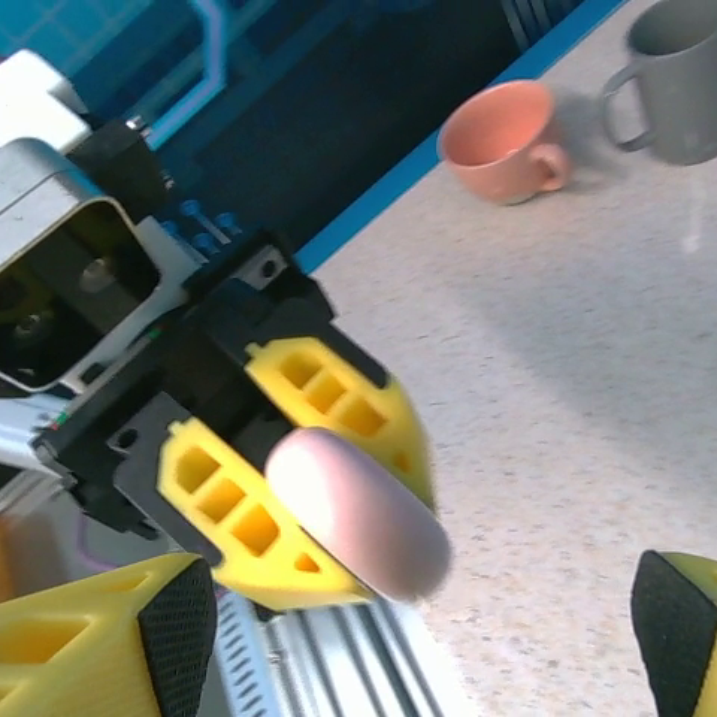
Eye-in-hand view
Query: Check whether the cup seen at (523, 160) measures more than 200 millimetres from side to side. Answer yes or no.
Result: No.
Query: Camera distance of the cup seen at (523, 160)? I need it in millimetres. Tell me briefly.
Result: Somewhere near 530 millimetres.
